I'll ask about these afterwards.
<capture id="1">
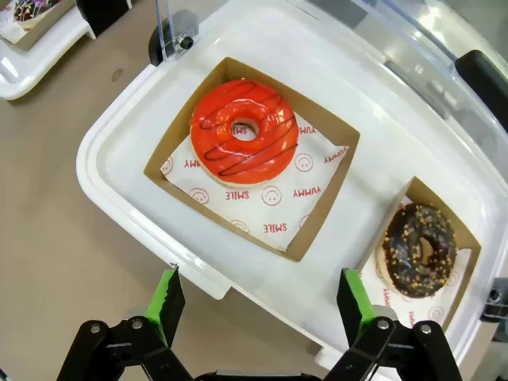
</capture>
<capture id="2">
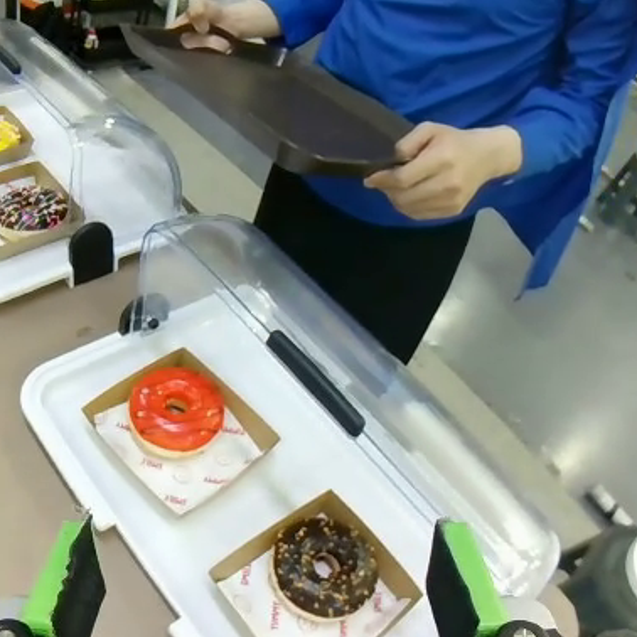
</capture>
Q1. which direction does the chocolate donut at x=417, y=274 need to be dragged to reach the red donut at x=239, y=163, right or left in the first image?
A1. Left

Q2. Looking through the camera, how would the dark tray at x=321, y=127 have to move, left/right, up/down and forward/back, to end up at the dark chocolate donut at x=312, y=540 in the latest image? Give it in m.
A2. 0.023 metres left, 0.407 metres down, 0.118 metres back

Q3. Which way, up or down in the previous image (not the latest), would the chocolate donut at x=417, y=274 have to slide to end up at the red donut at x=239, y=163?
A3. Up

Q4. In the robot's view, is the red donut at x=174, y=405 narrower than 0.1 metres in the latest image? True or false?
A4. True

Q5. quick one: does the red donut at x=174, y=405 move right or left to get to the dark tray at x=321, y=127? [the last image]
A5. Right

